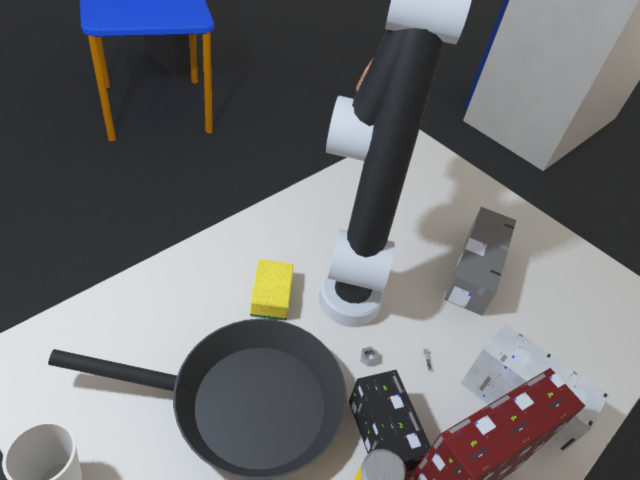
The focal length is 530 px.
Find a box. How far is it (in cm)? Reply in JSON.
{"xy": [481, 261], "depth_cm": 93.6}
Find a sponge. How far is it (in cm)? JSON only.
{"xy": [271, 290], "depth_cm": 87.1}
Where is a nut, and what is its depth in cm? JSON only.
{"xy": [370, 352], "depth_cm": 85.5}
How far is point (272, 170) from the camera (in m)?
2.101
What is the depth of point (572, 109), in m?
2.112
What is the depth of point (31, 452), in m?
0.639
